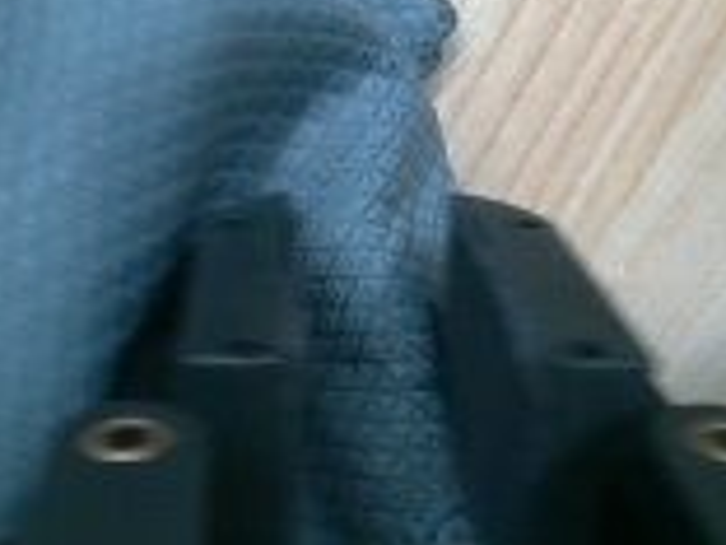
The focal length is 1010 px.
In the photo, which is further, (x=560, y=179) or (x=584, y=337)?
(x=560, y=179)

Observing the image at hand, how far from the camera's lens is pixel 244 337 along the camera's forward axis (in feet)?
0.246

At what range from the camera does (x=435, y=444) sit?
101 millimetres

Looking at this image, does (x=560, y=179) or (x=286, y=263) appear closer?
(x=286, y=263)

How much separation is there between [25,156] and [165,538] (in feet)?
0.114

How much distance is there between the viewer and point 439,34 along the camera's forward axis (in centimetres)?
14.2

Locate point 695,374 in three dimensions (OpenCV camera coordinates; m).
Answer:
(0.041, 0.013, 0.131)

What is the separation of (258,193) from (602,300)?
3.4 centimetres

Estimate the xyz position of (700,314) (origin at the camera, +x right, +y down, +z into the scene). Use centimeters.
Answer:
(4.3, 0.5, 13.4)

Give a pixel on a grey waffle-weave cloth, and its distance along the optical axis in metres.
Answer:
(53,109), 0.079 metres

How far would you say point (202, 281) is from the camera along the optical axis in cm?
8.3

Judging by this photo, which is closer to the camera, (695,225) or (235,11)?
(235,11)

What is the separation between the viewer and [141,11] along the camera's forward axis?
0.270 ft

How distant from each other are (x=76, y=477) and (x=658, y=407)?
4.1 cm

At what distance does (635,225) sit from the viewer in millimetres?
138

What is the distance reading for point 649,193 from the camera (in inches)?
5.51

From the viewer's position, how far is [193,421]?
0.228ft
